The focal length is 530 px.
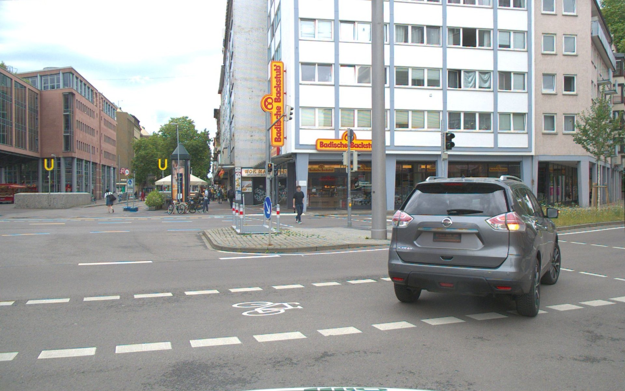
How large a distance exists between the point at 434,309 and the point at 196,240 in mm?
12178

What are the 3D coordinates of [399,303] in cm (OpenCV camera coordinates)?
(102, 132, 652)

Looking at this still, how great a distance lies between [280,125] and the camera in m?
36.7

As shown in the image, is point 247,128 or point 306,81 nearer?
point 306,81

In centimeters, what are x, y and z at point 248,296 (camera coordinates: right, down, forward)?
(-101, 143, 764)

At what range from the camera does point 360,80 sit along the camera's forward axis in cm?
3578

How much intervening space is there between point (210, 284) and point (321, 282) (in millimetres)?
1841

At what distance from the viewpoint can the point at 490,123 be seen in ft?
123

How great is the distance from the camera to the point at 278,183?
45.5 metres

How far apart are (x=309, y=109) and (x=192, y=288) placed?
90.7 ft

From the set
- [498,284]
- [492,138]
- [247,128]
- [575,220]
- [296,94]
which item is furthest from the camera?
[247,128]

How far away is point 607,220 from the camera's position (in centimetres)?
2118

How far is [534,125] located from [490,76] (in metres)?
4.87

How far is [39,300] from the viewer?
7342 millimetres

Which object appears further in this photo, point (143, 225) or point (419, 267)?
point (143, 225)

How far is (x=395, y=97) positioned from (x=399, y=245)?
101ft

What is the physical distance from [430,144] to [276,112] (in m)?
11.0

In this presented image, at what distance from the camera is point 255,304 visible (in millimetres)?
7069

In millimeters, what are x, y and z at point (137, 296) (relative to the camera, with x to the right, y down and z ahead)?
(-2607, 1432, 7623)

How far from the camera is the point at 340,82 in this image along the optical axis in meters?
35.4

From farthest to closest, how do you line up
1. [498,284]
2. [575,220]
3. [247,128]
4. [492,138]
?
1. [247,128]
2. [492,138]
3. [575,220]
4. [498,284]

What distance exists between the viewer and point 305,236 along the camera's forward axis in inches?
679

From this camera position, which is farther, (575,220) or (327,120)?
(327,120)
